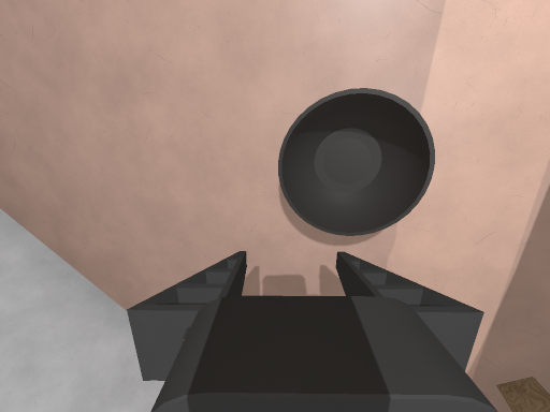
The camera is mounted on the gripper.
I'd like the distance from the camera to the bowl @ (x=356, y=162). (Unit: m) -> 0.192 m
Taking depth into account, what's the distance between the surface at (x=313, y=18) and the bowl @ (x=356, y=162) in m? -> 0.116 m
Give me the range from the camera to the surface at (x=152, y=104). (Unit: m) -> 0.224 m
